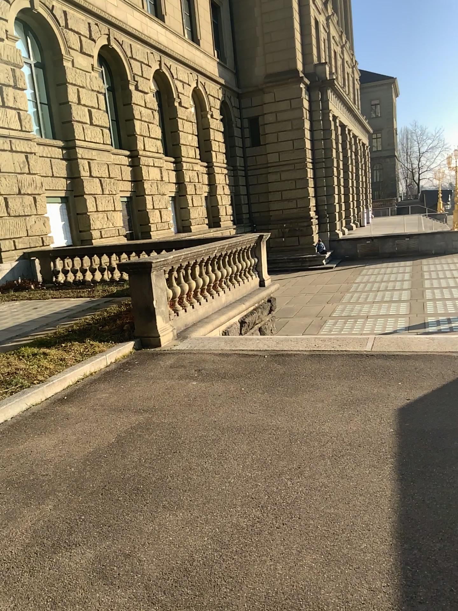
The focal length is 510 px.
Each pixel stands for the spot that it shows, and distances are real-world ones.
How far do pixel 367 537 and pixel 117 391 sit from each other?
3037 mm

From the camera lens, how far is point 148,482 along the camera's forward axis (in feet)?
9.77

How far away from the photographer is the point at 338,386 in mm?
4266

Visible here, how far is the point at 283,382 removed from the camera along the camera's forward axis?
14.9 ft

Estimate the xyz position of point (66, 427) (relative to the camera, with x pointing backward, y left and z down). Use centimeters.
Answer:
(-396, 126, 100)

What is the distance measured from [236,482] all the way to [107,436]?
122 cm

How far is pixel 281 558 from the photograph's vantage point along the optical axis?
2227 mm

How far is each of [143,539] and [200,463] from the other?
2.57 feet

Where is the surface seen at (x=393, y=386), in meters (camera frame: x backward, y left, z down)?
(-4.12, -1.35, 0.72)

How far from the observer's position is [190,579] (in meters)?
2.13

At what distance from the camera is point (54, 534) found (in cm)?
254

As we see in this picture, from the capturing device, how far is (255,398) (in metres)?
4.21

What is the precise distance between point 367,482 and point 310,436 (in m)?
0.67

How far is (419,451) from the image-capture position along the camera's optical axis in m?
3.04

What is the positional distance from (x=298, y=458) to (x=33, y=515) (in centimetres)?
154

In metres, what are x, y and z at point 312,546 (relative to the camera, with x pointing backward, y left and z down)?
(-2.29, -0.38, 1.12)

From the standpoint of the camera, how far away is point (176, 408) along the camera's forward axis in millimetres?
4160
